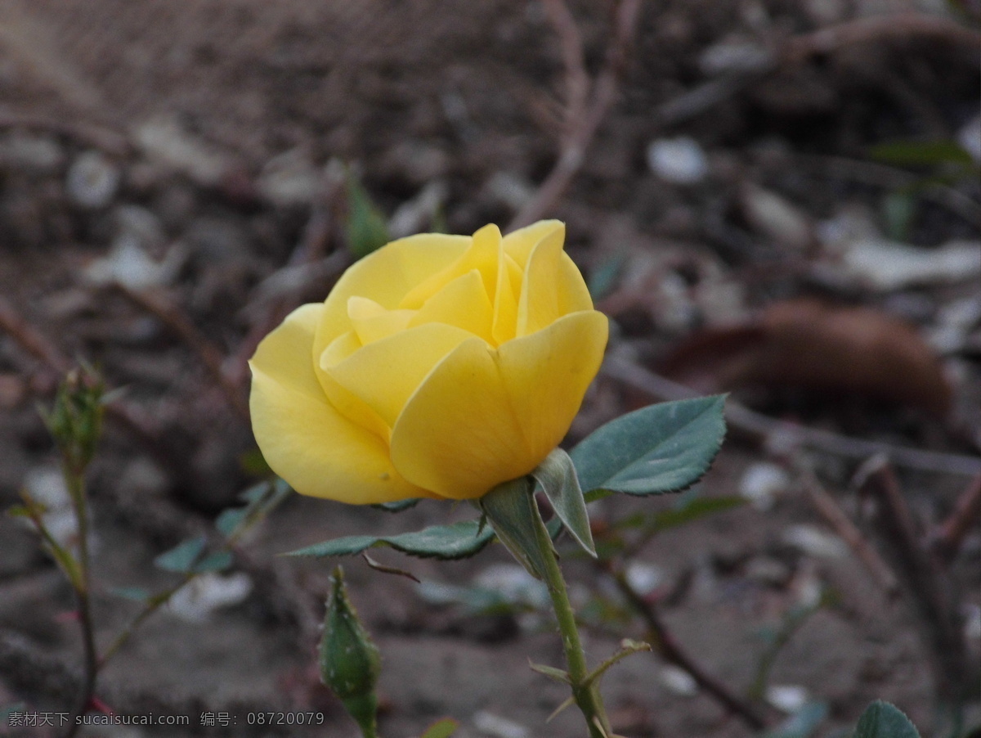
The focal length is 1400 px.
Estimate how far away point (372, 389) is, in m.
0.27
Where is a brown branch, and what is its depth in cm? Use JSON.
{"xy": [919, 579], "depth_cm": 44.9}
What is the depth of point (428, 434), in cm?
27.0
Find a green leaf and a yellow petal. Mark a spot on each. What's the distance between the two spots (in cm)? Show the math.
Green leaf: pixel (409, 542), depth: about 28.5 cm
Yellow petal: pixel (314, 424), depth: about 27.9 cm
Offset in the image plane: about 3.1 cm
Depth offset = 28.5 - 27.9 = 0.6 cm
Distance = sqrt(offset in the image plane^2 + depth offset^2) = sqrt(3.1^2 + 0.6^2) = 3.2 cm
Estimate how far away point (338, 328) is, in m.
0.28
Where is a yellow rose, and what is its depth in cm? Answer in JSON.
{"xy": [430, 368], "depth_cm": 26.9}
